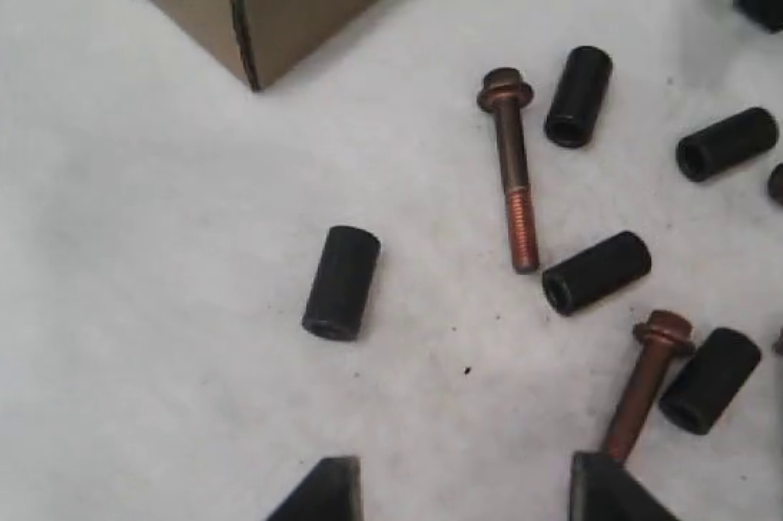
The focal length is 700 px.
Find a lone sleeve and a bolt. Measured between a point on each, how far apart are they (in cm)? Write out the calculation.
Lone sleeve: at (344, 282), depth ≈ 21.1 cm
Bolt: at (644, 381), depth ≈ 22.1 cm
Difference in the image plane ≈ 9.7 cm
Depth difference = 22.1 - 21.1 = 1.0 cm
Distance = sqrt(difference in the image plane^2 + depth difference^2) = sqrt(9.7^2 + 1.0^2) = 9.8 cm
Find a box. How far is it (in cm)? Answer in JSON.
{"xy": [259, 30], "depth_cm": 22.2}
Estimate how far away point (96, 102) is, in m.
0.236
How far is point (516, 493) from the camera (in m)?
0.216
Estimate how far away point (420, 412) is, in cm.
22.0
